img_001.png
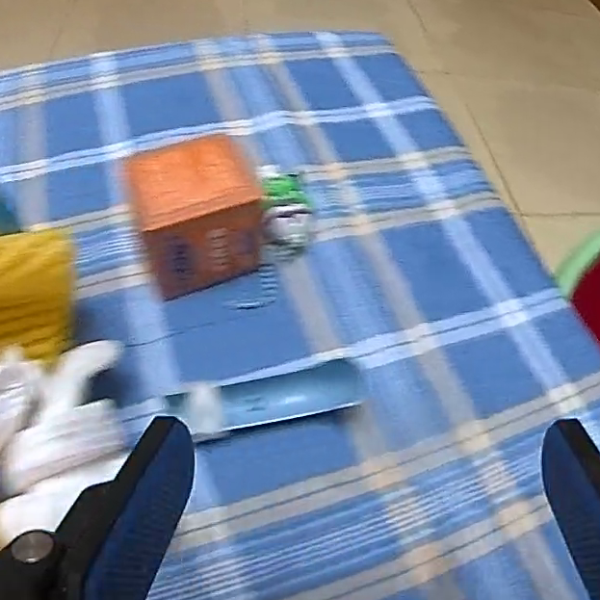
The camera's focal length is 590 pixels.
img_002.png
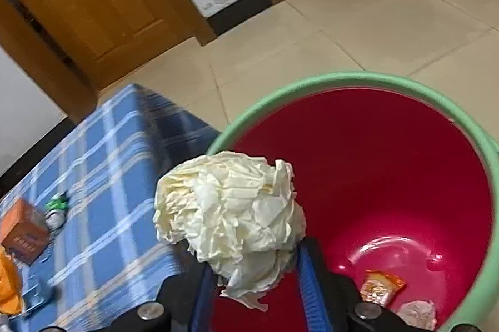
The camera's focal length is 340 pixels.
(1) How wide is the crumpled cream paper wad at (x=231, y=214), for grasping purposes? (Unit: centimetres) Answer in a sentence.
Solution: The width of the crumpled cream paper wad at (x=231, y=214) is 5.4 centimetres.
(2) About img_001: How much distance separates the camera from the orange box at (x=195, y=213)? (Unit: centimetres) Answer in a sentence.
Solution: Measured from the camera, the orange box at (x=195, y=213) is 21.1 centimetres away.
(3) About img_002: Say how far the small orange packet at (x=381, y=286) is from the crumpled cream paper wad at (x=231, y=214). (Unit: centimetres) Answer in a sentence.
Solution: The small orange packet at (x=381, y=286) and the crumpled cream paper wad at (x=231, y=214) are 33.4 centimetres apart.
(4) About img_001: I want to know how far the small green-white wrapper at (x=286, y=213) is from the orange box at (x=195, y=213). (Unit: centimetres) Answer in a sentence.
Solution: Taking depth into account, the small green-white wrapper at (x=286, y=213) and the orange box at (x=195, y=213) are 5.4 centimetres apart.
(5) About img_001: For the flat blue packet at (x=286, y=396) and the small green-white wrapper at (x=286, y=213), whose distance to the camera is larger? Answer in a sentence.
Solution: Of the flat blue packet at (x=286, y=396) and the small green-white wrapper at (x=286, y=213), the more remote from the camera is the small green-white wrapper.
